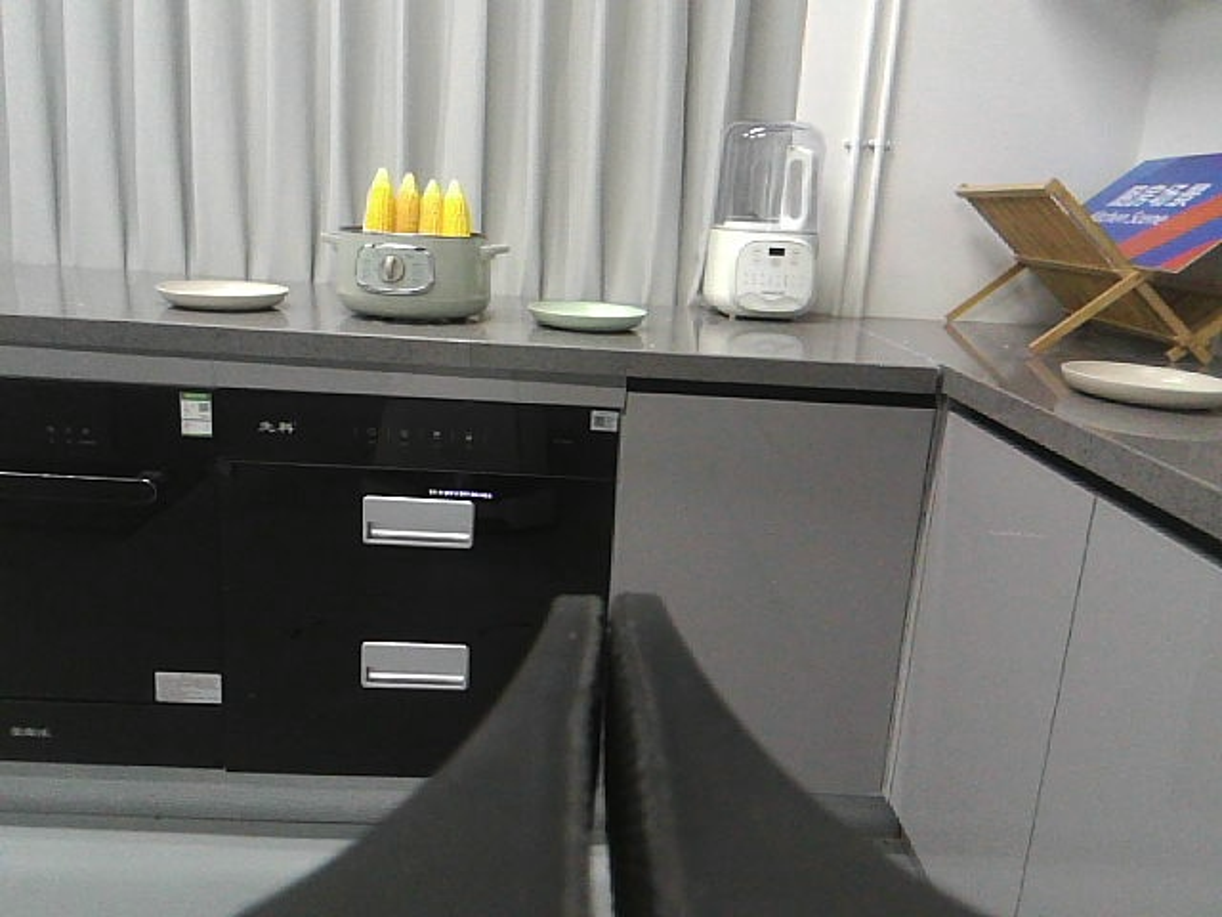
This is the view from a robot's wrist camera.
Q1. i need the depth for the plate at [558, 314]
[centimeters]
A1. From the viewpoint of this photo, the plate at [558, 314] is 150.5 cm away.

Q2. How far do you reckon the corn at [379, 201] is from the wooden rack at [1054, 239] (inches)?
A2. The distance separating the corn at [379, 201] and the wooden rack at [1054, 239] is roughly 44.8 in.

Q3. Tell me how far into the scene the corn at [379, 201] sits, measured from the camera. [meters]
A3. Looking through the camera, the corn at [379, 201] is about 1.551 m away.

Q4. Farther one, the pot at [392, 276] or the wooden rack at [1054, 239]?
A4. Comparing how far the pot at [392, 276] and the wooden rack at [1054, 239] are from the camera, the farther is the wooden rack.

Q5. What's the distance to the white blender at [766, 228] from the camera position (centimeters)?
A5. From where the picture was taken, the white blender at [766, 228] is about 177.7 cm away.

